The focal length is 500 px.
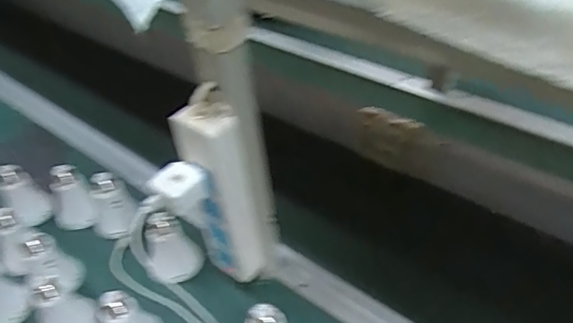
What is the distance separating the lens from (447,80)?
2.945ft

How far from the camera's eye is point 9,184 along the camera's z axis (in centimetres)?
72.5

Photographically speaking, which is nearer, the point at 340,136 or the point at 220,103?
the point at 220,103

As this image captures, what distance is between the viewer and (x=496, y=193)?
68.3 centimetres

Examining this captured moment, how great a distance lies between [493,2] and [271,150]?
62.5cm

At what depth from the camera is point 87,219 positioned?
0.73m

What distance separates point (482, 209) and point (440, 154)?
4.09 inches

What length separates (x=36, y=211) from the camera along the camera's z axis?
760mm

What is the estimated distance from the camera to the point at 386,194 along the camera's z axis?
2.710ft

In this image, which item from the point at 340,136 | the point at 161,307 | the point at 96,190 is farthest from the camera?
the point at 340,136

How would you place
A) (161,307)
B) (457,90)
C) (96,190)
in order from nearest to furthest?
(161,307) < (96,190) < (457,90)

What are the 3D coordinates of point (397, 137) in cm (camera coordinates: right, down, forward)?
(15.8, -3.4, 71.6)

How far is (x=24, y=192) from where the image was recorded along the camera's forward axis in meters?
0.76

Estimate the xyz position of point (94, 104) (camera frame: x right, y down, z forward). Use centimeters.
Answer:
(-39.6, -11.7, 103.1)

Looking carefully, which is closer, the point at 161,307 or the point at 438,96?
the point at 161,307

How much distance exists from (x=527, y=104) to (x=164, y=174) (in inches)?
27.15

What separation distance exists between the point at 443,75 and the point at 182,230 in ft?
1.79

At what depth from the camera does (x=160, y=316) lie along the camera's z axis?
595 mm

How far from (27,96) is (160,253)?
2.062 ft

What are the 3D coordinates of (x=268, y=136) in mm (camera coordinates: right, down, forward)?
(-29, -41, 830)

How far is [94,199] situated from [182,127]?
1.003 feet

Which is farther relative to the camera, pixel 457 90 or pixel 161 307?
pixel 457 90

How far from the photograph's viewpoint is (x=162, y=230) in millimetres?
608
